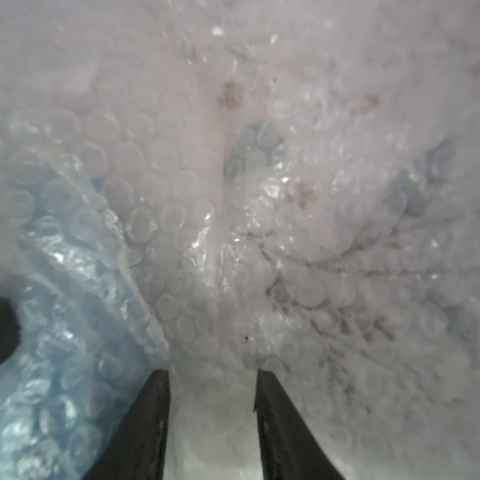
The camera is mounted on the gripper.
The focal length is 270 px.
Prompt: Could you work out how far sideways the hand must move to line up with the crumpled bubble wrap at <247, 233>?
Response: right by 1.3 centimeters

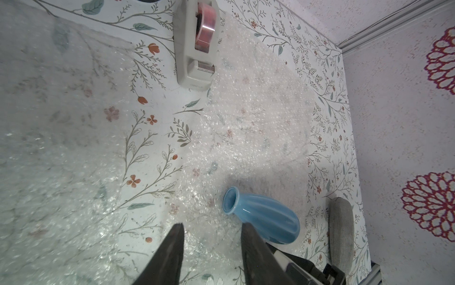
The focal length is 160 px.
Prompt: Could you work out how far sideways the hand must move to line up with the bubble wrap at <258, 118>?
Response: right by 8.0 centimeters

